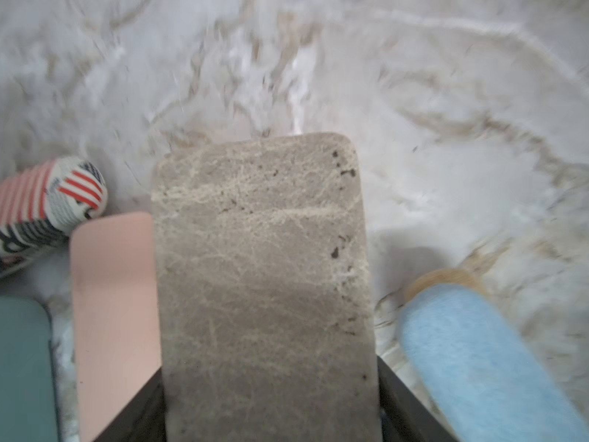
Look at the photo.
Which would the camera see as farther away: the surface at (165, 149) or the surface at (92, 275)?
A. the surface at (92, 275)
B. the surface at (165, 149)
B. the surface at (165, 149)
The surface at (464, 123) is it farther from camera than the surface at (548, 383)?
A. Yes
B. No
A. Yes
How long would a straight line from the surface at (4, 336) to the surface at (548, 383) be?
A. 66 cm
B. 130 cm
C. 34 cm
C. 34 cm
How far apart are the surface at (303, 160) and the surface at (464, 123) in real space, point to point?
A. 245 cm
B. 113 cm
C. 24 cm
D. 52 cm
C. 24 cm
Checking: how far is the surface at (303, 160) from my camera right now?
A. 7 cm
B. 4 cm
A. 7 cm
How much distance separates the camera from the surface at (23, 326)?
A. 16 cm
B. 3 cm
C. 35 cm
D. 8 cm
A. 16 cm
Please tell me the depth of the surface at (4, 336) as seen from the camera.
A. 31 cm
B. 21 cm
C. 10 cm
D. 15 cm
D. 15 cm
Roughly how far is the surface at (165, 149) from the surface at (23, 326) in the actual scene?
A. 8 cm
B. 17 cm
B. 17 cm
